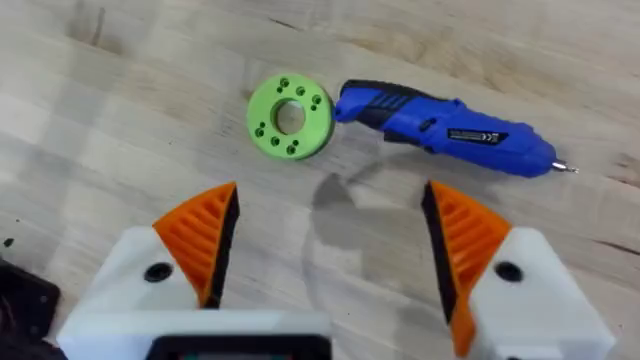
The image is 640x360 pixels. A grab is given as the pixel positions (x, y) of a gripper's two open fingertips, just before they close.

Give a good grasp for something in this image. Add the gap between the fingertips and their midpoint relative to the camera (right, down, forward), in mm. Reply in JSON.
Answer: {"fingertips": [[430, 165], [453, 89]], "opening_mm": 75, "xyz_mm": [111, -44, 345]}

